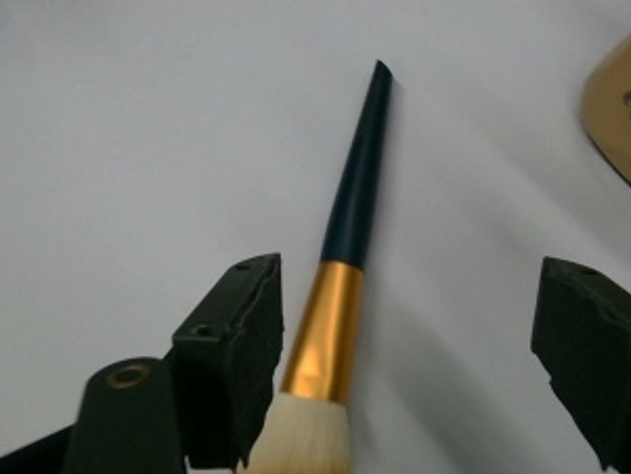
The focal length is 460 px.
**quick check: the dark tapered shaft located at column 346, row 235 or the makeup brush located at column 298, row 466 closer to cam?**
the makeup brush

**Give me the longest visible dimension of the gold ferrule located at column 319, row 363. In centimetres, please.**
4.5 cm

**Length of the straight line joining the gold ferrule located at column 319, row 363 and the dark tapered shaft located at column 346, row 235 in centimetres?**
4.6 cm

